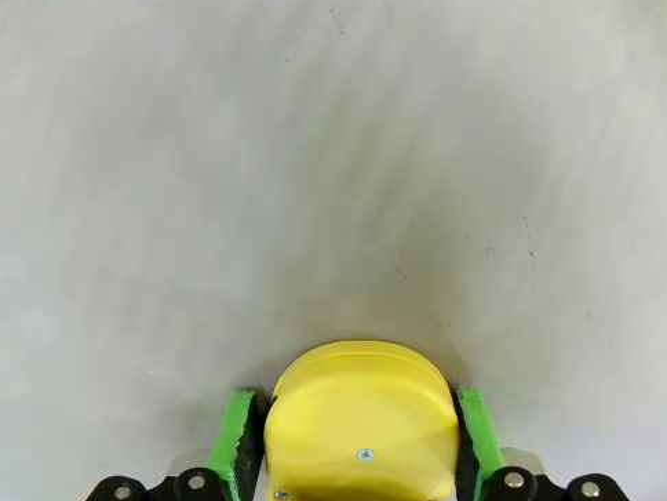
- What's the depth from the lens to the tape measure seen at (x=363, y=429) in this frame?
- Approximately 12.0 centimetres.
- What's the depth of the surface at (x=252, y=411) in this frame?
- Approximately 13.5 centimetres.
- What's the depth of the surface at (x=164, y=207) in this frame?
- Approximately 13.7 centimetres.
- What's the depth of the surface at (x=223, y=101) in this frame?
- Approximately 12.7 centimetres.
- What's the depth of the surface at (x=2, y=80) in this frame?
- Approximately 12.6 centimetres.
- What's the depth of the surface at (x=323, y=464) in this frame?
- Approximately 12.3 centimetres.
